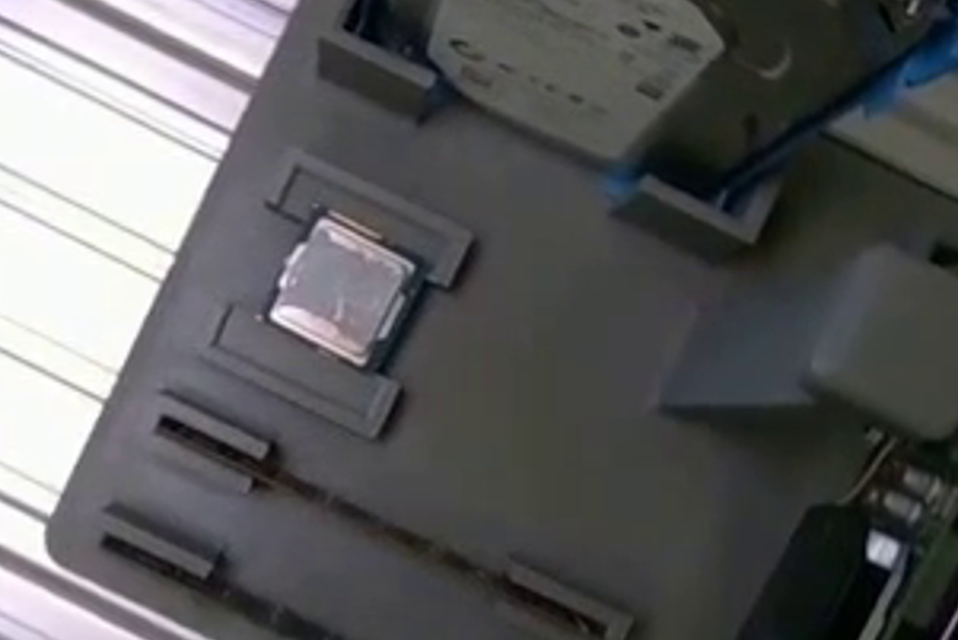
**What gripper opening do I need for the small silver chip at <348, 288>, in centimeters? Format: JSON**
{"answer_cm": 3.5}

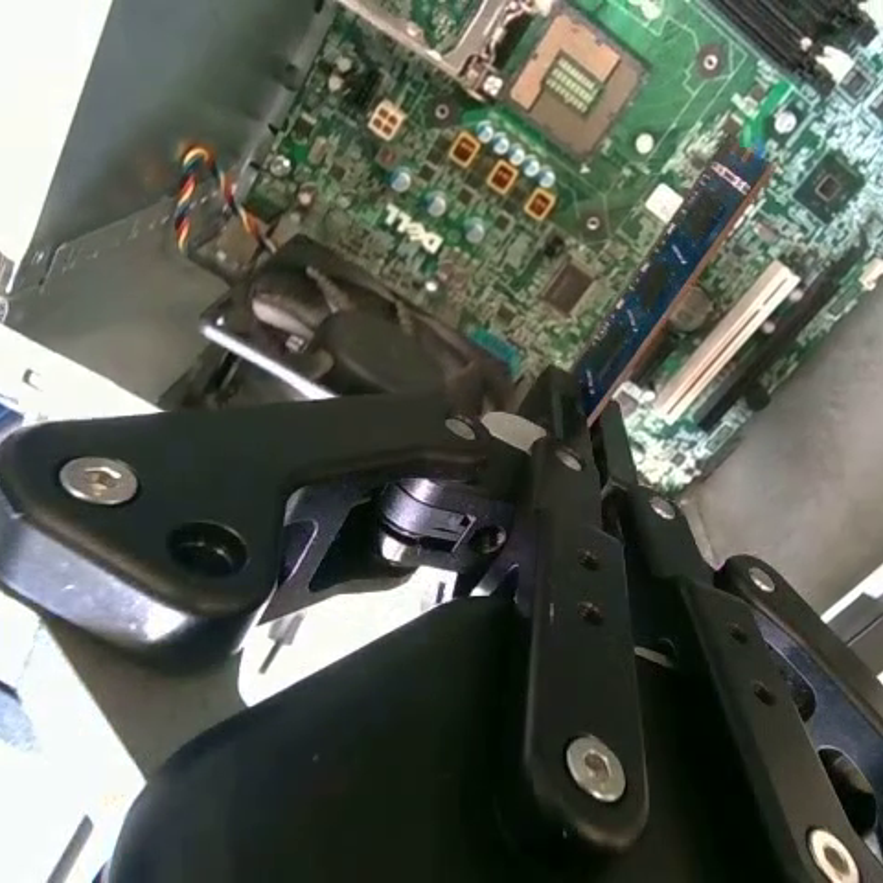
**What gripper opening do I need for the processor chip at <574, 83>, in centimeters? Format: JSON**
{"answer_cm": 4.0}

